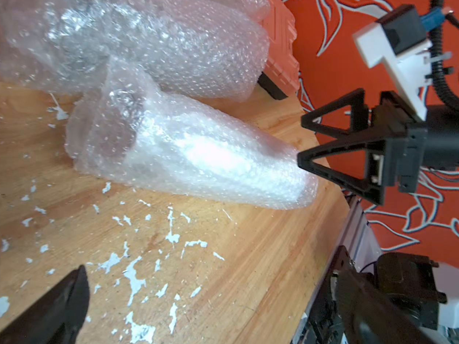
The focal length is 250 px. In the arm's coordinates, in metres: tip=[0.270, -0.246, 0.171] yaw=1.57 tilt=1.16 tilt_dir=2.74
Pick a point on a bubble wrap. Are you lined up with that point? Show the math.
Bubble wrap: at (73, 14)
Where the gripper would land if lowered vertically: (86, 290)
Offset right in the picture ≈ -0.075 m
Offset up in the picture ≈ 0.155 m
Picture right, in the arm's axes = (cos(yaw), sin(yaw)) = (cos(1.57), sin(1.57)) = (0.001, 1.000)
Picture up, in the arm's axes = (-sin(yaw), cos(yaw)) = (-1.000, 0.001)
Move = offset right × picture right + offset up × picture up = -0.075 × (0.001, 1.000) + 0.155 × (-1.000, 0.001) = (-0.155, -0.075) m
Goal = tip + move = (0.270, -0.246) + (-0.155, -0.075) = (0.115, -0.321) m
Distance to move = √((-0.155)² + (-0.075)²) = 0.172 m
Lined up (within 0.02 m)? 0.172 ≥ 0.02, so no
